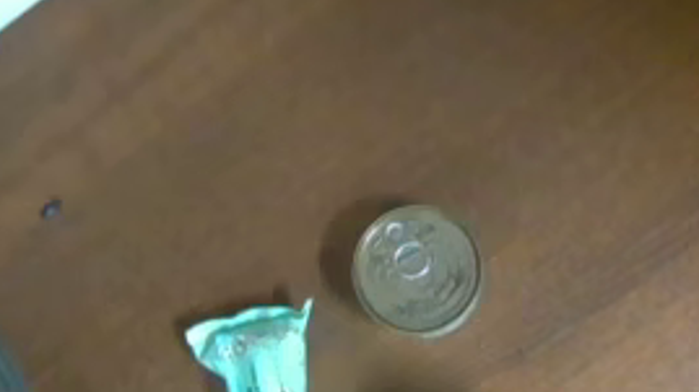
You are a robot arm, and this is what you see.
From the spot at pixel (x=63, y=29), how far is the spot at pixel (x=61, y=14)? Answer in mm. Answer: 13 mm.
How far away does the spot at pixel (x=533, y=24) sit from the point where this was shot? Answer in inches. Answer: 21.8 in.
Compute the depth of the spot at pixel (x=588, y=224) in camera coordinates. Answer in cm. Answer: 51.4 cm.
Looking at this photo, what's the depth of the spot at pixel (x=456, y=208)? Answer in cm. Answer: 53.1 cm.
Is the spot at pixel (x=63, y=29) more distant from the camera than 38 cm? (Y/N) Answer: Y.
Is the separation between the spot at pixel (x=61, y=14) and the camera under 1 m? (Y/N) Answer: Y.
